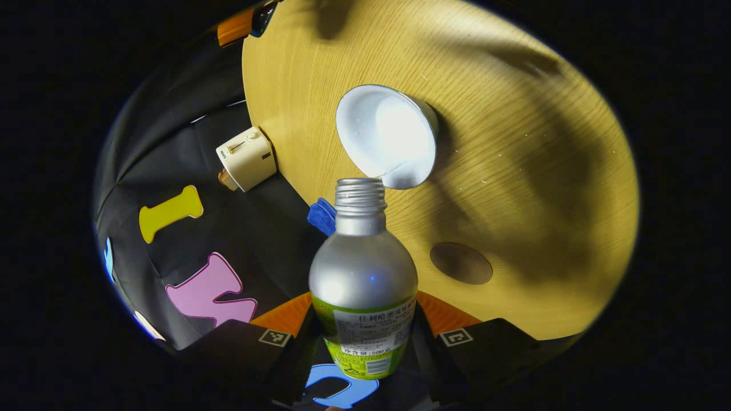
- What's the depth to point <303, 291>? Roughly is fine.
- 17 inches
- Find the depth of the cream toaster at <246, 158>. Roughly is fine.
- 17 inches
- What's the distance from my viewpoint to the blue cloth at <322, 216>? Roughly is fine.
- 19 inches
